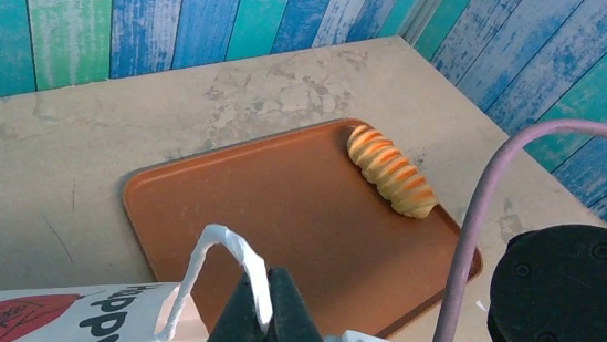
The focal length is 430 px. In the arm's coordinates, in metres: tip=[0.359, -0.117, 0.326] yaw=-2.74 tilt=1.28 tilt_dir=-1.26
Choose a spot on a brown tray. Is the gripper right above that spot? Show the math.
Brown tray: pixel (368, 267)
Spot straight below the gripper: below the picture
Offset right in the picture ≈ 0.209 m
Offset up in the picture ≈ 0.203 m
Picture right, in the arm's axes = (cos(yaw), sin(yaw)) = (cos(-2.74), sin(-2.74)) = (-0.920, -0.391)
Picture up, in the arm's axes = (-sin(yaw), cos(yaw)) = (0.391, -0.920)
Move = offset right × picture right + offset up × picture up = 0.209 × (-0.920, -0.391) + 0.203 × (0.391, -0.920) = (-0.113, -0.268) m
New position = tip + move = (0.359, -0.117) + (-0.113, -0.268) = (0.246, -0.385) m
Distance to move = √((-0.113)² + (-0.268)²) = 0.291 m
Lined up (within 0.02 m)? 0.291 ≥ 0.02, so no
